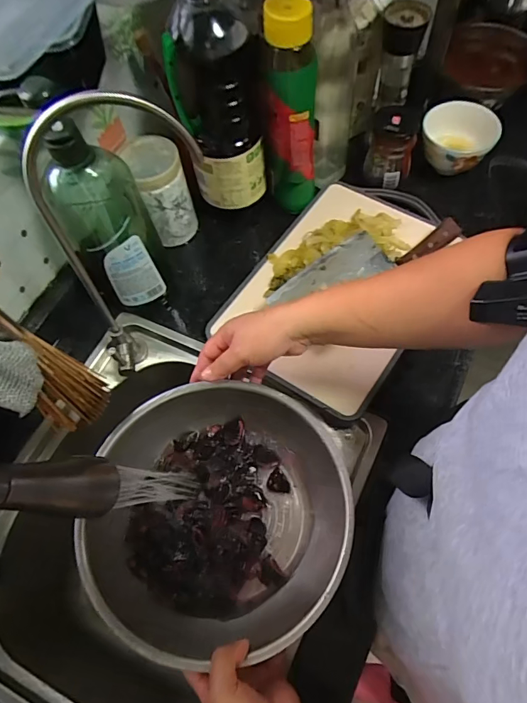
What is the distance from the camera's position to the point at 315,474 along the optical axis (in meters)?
0.465

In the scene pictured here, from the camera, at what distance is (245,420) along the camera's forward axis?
19.05 inches

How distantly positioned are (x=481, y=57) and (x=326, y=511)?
0.823 meters

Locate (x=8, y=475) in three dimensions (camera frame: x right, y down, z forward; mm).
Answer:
(-162, 81, 264)

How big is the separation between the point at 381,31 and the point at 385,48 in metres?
0.030

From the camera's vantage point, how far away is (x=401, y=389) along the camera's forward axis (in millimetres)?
525

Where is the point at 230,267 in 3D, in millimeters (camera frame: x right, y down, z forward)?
(-47, -121, 654)

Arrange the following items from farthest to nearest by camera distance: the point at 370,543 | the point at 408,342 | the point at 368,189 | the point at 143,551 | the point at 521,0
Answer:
the point at 521,0 → the point at 368,189 → the point at 370,543 → the point at 143,551 → the point at 408,342

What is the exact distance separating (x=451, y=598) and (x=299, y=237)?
0.528m

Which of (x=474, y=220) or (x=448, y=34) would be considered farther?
(x=448, y=34)

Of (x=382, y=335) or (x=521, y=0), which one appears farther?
(x=521, y=0)

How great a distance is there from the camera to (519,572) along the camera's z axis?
0.549 feet

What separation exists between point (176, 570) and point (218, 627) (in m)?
0.071

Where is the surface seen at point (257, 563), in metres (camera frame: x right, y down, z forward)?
(-0.006, 0.231, 0.424)

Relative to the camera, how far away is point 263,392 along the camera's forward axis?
444mm

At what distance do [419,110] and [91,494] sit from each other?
2.546ft

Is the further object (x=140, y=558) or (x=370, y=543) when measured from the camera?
(x=370, y=543)

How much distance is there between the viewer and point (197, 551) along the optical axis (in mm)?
424

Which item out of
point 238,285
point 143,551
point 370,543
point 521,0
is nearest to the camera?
point 143,551

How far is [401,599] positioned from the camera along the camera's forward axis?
33.7 cm

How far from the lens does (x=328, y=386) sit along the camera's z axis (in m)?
0.523

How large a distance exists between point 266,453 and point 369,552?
0.634ft

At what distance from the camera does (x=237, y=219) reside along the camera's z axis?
0.700 meters
